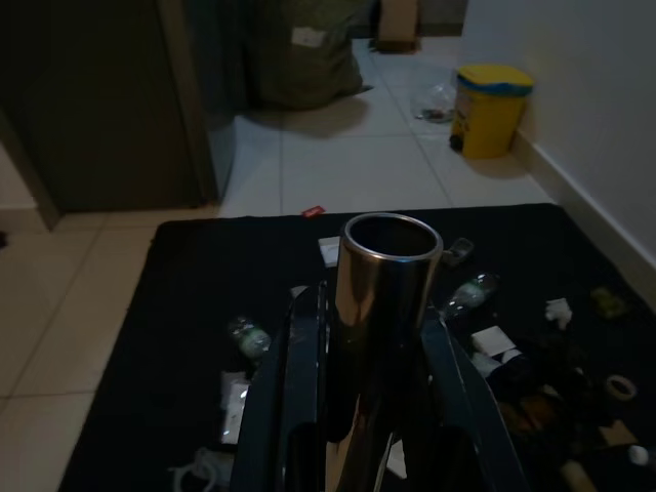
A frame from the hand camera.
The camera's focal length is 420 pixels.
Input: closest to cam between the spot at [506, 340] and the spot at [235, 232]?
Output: The spot at [506, 340].
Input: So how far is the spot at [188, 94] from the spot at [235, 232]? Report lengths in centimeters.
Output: 32.6 cm.
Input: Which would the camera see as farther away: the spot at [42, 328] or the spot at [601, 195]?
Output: The spot at [601, 195].
